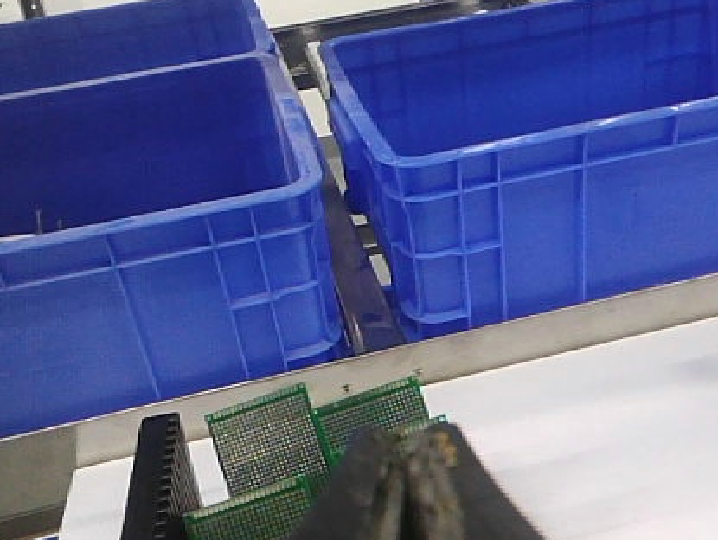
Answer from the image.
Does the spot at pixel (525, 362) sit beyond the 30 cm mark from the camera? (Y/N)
Y

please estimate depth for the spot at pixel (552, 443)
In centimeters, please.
54.6 cm

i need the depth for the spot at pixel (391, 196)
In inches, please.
22.7 in

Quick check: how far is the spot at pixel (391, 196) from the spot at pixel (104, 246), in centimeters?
18.6 cm

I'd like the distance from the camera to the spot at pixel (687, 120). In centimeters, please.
57.7 cm

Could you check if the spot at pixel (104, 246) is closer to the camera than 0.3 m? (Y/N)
N

